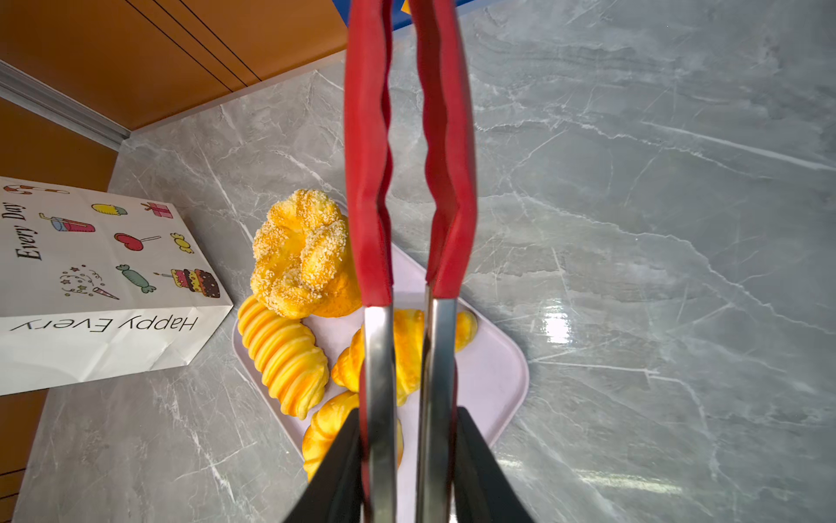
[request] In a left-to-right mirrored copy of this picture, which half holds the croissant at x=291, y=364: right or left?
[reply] right
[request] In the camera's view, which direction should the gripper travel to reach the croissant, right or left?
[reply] left
